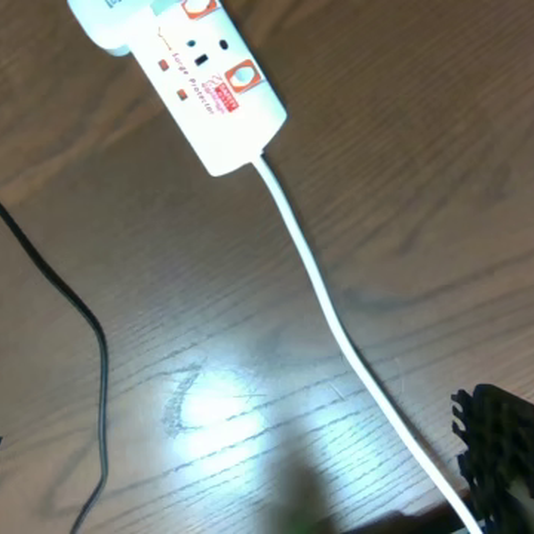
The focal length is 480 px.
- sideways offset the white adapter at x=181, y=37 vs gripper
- 0.016 m to the left
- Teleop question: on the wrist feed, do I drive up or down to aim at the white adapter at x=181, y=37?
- up
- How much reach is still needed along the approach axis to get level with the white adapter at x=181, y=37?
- 0.264 m
